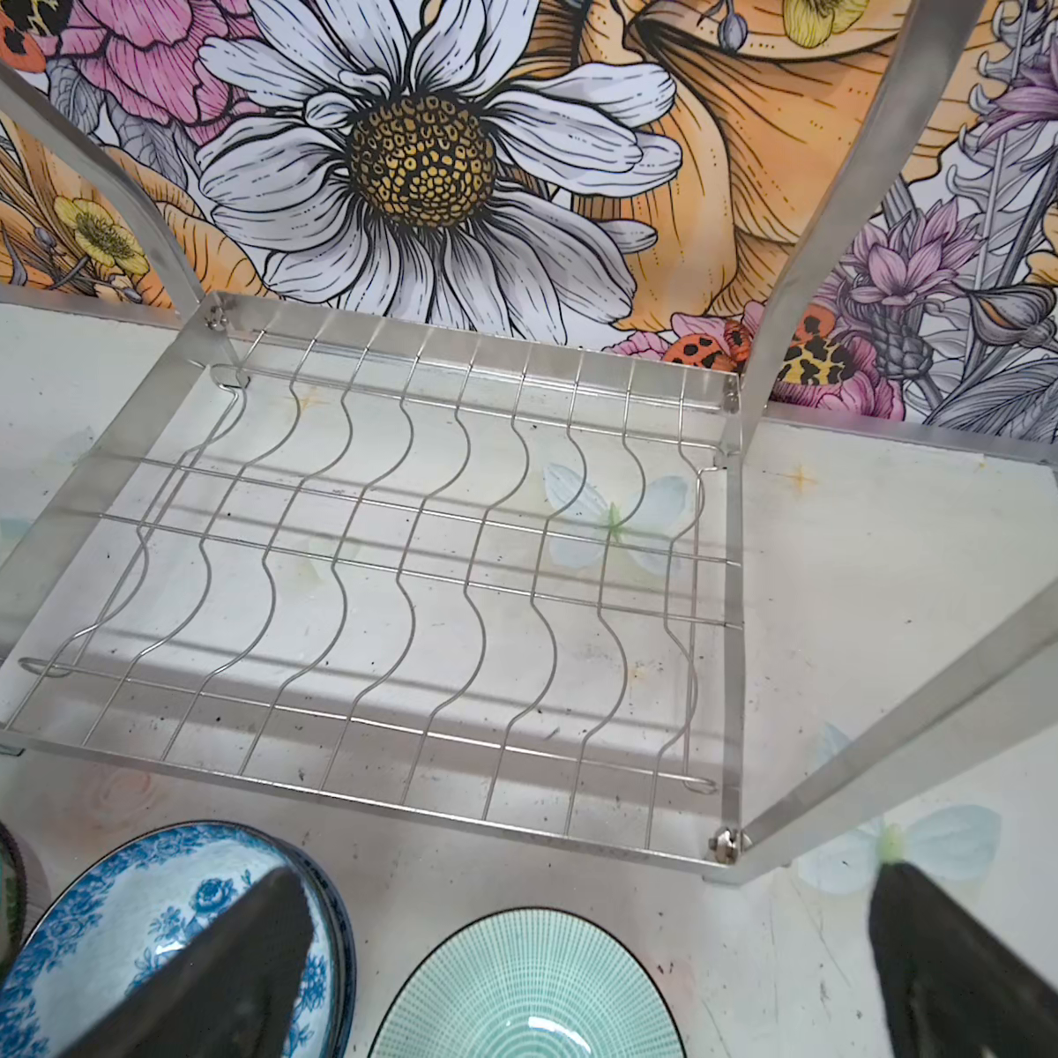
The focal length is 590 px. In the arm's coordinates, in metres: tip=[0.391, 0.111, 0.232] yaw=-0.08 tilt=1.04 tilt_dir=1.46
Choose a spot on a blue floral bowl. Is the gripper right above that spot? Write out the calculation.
Blue floral bowl: at (145, 924)
Going straight down, the gripper lands at: (563, 940)
Offset right in the image: about -0.170 m
Offset up in the image: about 0.006 m
Image right, in the arm's axes = (cos(yaw), sin(yaw)) = (cos(-0.08), sin(-0.08)) = (0.997, -0.080)
Image up, in the arm's axes = (-sin(yaw), cos(yaw)) = (0.080, 0.997)
Move = offset right * image right + offset up * image up = -0.170 * (0.997, -0.080) + 0.006 * (0.080, 0.997) = (-0.169, 0.020) m
New position = tip + move = (0.391, 0.111) + (-0.169, 0.020) = (0.222, 0.131) m
Length of the move = sqrt((-0.169)^2 + 0.020^2) = 0.170 m
Lined up (within 0.02 m)? 0.170 >= 0.02, so no
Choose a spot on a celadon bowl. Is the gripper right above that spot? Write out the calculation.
Celadon bowl: at (530, 999)
Going straight down, the gripper lands at: (563, 940)
Offset right in the image: about -0.013 m
Offset up in the image: about -0.018 m
Image right, in the arm's axes = (cos(yaw), sin(yaw)) = (cos(-0.08), sin(-0.08)) = (0.997, -0.080)
Image up, in the arm's axes = (-sin(yaw), cos(yaw)) = (0.080, 0.997)
Move = offset right * image right + offset up * image up = -0.013 * (0.997, -0.080) + (-0.018) * (0.080, 0.997) = (-0.014, -0.017) m
New position = tip + move = (0.391, 0.111) + (-0.014, -0.017) = (0.377, 0.094) m
Length of the move = sqrt((-0.014)^2 + (-0.017)^2) = 0.022 m
Lined up (within 0.02 m)? 0.022 >= 0.02, so no
